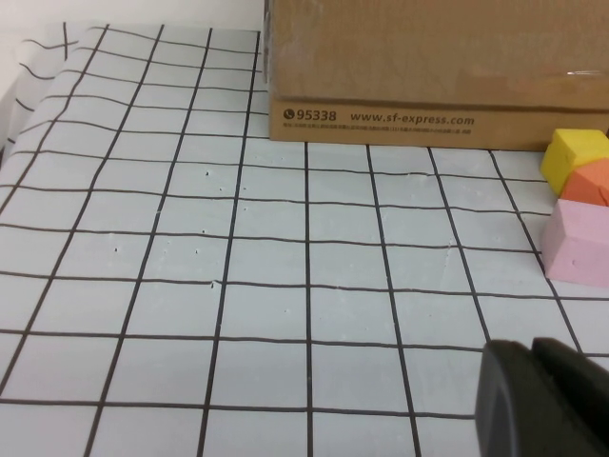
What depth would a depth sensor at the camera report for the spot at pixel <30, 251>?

Approx. 13.8 in

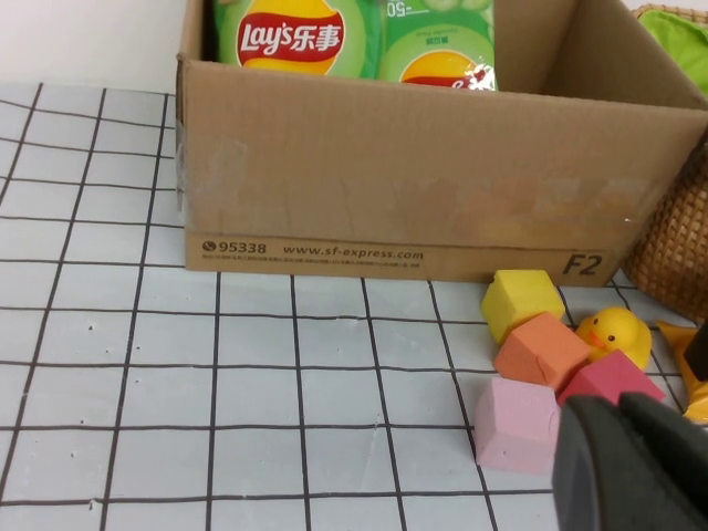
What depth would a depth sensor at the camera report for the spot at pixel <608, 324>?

Approx. 17.1 in

